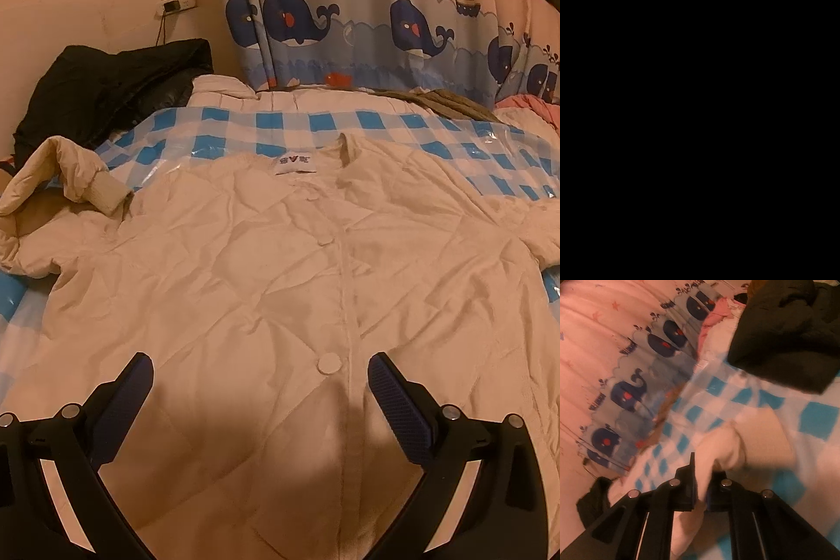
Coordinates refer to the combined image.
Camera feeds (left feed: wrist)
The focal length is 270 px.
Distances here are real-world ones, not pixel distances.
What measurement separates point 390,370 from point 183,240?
164mm

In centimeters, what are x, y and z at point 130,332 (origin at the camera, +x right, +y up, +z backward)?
(-9.3, -3.3, -14.7)

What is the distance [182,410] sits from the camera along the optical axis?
122 mm

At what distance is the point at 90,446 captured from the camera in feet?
0.17

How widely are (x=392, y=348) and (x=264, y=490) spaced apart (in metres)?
0.10

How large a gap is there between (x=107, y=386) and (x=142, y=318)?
8.6 centimetres

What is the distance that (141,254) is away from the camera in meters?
0.18

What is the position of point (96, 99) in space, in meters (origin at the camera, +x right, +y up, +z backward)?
(-0.411, 0.423, -0.403)

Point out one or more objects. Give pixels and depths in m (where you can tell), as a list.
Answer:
- button (328, 363): 0.135 m
- black garment (116, 84)
- cream quilted jacket (260, 275): 0.171 m
- whale-print curtain (347, 35)

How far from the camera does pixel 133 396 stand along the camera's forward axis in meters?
0.08

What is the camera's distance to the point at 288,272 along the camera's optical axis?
172 millimetres

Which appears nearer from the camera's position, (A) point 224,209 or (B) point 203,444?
(B) point 203,444

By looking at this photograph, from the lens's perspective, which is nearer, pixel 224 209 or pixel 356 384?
pixel 356 384

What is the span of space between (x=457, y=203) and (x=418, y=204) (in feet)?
0.17

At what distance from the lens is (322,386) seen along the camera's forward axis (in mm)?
129

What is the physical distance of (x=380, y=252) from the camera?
178mm

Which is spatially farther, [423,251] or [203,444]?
[423,251]

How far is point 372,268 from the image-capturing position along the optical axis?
0.562 ft
